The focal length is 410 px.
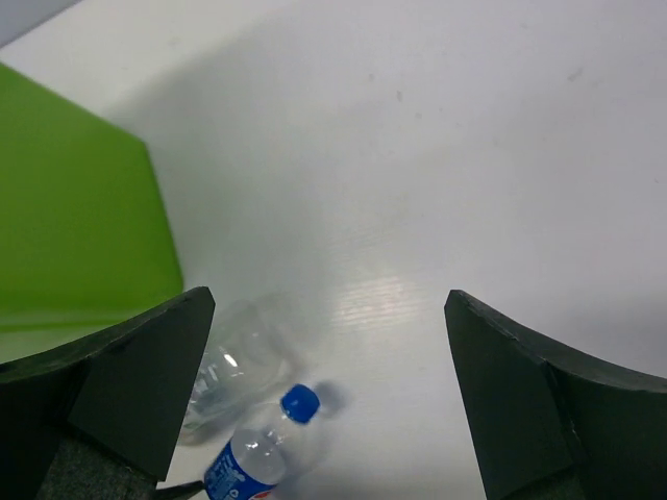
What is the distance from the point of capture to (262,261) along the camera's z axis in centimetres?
41.6

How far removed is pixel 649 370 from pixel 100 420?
13.56 inches

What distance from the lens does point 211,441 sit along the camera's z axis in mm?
409

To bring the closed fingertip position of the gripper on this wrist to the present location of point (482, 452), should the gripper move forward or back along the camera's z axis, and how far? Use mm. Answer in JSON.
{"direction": "back", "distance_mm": 37}

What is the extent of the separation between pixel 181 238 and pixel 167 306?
1.180ft

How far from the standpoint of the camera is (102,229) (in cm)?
37.4

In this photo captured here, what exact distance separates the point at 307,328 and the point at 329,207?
0.12m

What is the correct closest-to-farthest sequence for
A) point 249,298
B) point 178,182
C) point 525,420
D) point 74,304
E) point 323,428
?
point 525,420 → point 74,304 → point 323,428 → point 249,298 → point 178,182

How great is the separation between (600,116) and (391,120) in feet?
0.57

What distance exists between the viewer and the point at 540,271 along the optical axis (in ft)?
1.06

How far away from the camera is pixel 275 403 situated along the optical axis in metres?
0.39

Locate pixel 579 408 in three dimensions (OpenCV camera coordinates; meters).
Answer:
(0.038, 0.026, 0.065)

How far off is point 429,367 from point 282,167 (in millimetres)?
241

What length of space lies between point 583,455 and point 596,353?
0.941 feet

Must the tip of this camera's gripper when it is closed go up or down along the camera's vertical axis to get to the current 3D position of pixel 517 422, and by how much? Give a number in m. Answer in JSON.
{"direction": "down", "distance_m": 0.019}

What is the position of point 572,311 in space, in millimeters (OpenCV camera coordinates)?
(177, 50, 313)

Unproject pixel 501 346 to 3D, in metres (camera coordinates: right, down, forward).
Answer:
(0.038, 0.023, 0.096)

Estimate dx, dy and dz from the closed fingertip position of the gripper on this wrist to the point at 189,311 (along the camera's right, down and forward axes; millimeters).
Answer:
(-43, 2, -19)

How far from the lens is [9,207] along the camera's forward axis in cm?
29.9

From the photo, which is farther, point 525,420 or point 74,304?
point 74,304

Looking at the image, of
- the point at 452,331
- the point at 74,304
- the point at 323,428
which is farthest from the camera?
the point at 323,428

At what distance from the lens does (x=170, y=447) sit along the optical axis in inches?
4.62

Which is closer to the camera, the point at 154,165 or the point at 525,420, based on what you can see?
the point at 525,420

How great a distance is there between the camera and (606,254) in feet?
1.02

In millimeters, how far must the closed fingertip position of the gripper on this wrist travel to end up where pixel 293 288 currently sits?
255

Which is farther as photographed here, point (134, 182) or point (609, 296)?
point (134, 182)

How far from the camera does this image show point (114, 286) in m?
0.36
